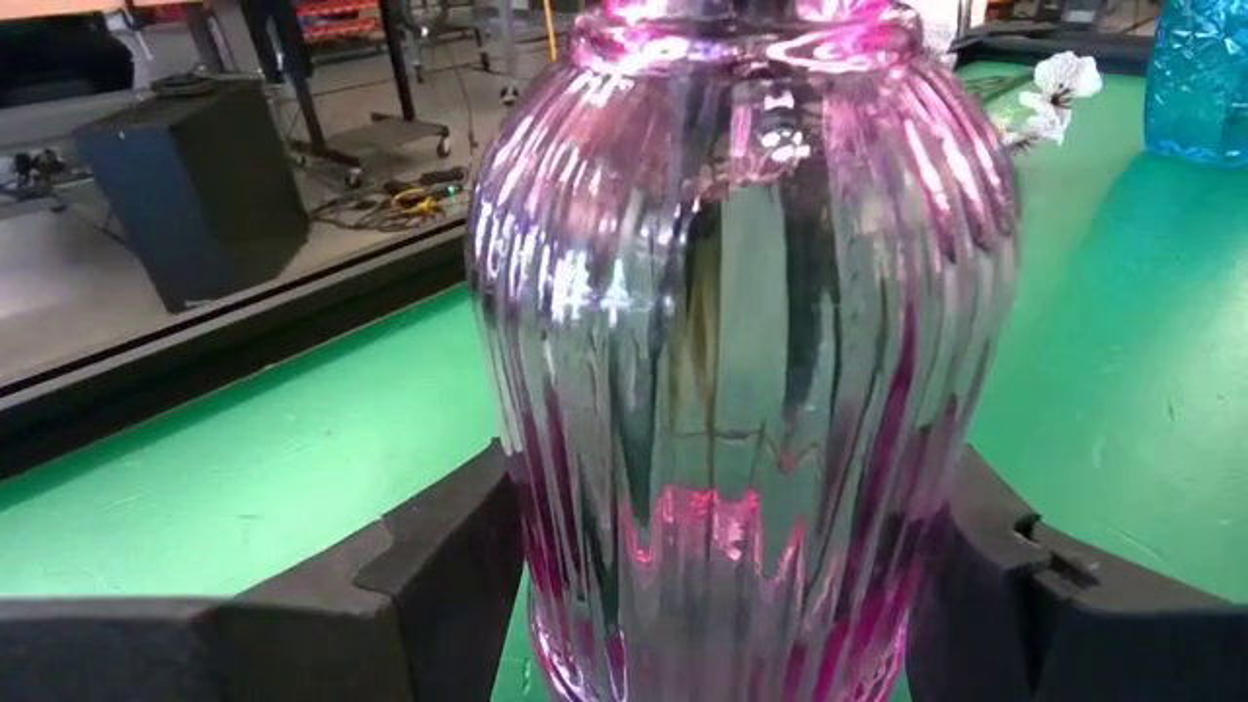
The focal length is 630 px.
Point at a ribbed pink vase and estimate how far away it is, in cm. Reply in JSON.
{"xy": [743, 252], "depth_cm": 5.9}
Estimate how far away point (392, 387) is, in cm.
18.6
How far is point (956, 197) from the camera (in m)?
0.06
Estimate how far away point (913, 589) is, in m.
0.08
